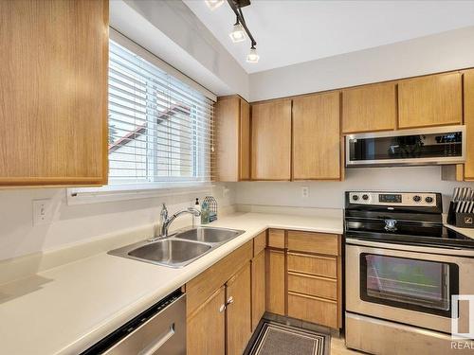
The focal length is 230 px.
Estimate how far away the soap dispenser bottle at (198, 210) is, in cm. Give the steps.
Endpoints: (197, 197), (197, 226)
Actual span ≈ 23.9 cm
Span in pixels = 226 - 197 = 29 px
Depth = focal length · actual span / span in pixels = 230 · 23.9 / 29 = 189.6 cm
